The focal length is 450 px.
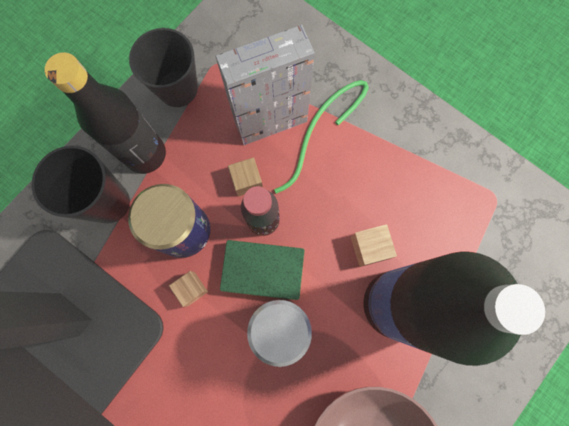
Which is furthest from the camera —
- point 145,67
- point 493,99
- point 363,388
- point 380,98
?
point 493,99

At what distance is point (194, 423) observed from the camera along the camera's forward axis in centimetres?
55.2

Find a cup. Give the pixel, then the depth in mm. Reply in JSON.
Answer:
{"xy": [166, 65], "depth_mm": 623}

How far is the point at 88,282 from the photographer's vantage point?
0.58m

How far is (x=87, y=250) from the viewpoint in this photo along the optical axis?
0.59m

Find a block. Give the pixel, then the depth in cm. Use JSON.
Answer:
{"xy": [245, 175], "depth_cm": 57.6}

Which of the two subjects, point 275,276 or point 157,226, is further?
point 275,276

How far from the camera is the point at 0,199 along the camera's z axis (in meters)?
1.50

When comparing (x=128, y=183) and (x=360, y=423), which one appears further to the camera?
(x=128, y=183)

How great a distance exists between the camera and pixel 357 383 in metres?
0.56

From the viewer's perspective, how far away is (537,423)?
53.48 inches

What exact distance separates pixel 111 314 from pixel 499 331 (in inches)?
18.01

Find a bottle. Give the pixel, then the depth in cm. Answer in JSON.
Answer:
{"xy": [454, 307], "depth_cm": 31.5}

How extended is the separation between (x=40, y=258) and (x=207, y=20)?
0.41 m

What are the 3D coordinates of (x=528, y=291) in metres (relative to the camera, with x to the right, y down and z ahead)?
(0.150, 0.048, 0.275)

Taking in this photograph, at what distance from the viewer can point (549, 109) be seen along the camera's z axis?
155.2cm

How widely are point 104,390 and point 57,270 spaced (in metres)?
0.16

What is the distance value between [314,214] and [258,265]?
0.340ft

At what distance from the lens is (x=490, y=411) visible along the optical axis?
0.55 meters

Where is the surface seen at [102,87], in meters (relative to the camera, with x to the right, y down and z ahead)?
(-0.181, -0.125, 0.444)
